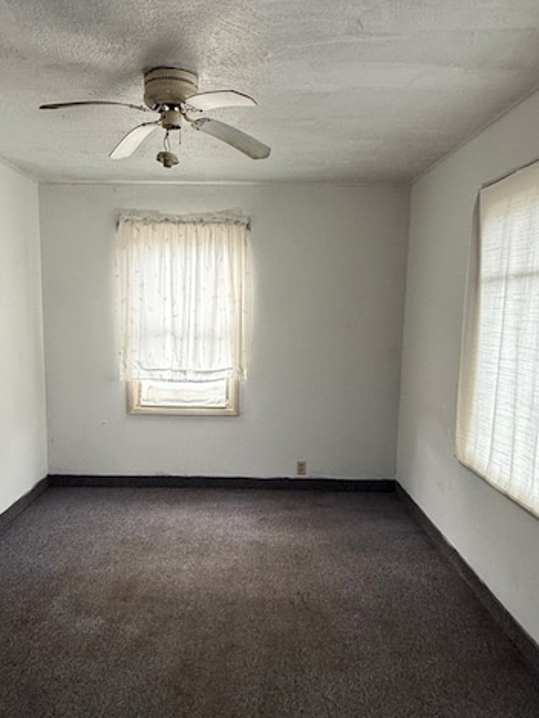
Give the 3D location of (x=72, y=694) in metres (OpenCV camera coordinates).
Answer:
(-0.76, 1.29, 1.97)

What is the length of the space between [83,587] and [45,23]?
99.9 inches

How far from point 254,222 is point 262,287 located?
1.60 ft

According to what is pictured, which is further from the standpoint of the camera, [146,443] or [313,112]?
[146,443]

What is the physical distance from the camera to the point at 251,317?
4204 mm

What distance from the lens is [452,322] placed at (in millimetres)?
3271

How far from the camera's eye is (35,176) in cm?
389

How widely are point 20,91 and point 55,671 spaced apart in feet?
8.11

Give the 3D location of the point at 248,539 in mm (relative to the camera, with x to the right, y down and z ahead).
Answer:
(-144, 1171, 3412)

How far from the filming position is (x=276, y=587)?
285 cm

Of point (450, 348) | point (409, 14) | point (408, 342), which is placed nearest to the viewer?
point (409, 14)

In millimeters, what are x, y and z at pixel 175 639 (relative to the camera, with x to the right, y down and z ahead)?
(-430, 1265, 2345)

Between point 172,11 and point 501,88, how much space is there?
1.46 meters

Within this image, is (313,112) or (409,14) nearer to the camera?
(409,14)

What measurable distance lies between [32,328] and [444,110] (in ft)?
10.1

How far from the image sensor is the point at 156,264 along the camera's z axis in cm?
409

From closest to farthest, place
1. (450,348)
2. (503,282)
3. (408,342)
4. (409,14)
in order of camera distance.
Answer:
(409,14) → (503,282) → (450,348) → (408,342)

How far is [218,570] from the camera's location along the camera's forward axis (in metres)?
2.99

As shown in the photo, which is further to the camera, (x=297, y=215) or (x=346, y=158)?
(x=297, y=215)

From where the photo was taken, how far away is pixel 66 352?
4173mm

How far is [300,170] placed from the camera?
3797mm

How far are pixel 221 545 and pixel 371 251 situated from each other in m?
2.43

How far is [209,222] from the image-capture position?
4095 mm
